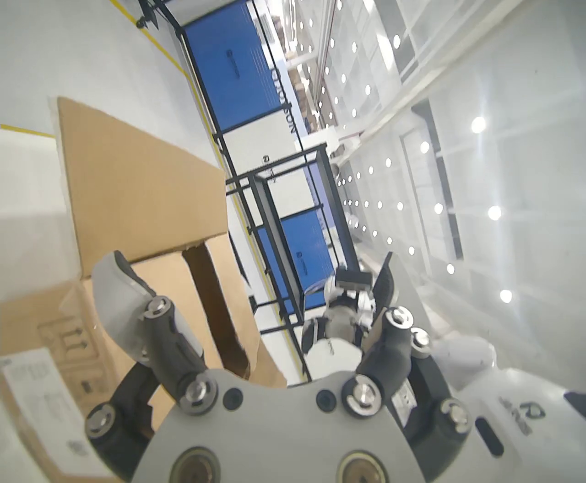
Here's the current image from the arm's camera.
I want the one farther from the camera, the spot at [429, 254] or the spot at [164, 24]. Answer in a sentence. The spot at [429, 254] is further.
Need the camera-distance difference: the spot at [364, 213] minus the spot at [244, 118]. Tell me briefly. Just about 3.21 m.
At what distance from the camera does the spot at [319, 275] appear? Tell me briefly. Looks like 3.41 m.
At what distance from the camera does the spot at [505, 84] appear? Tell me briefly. About 2.91 m from the camera.
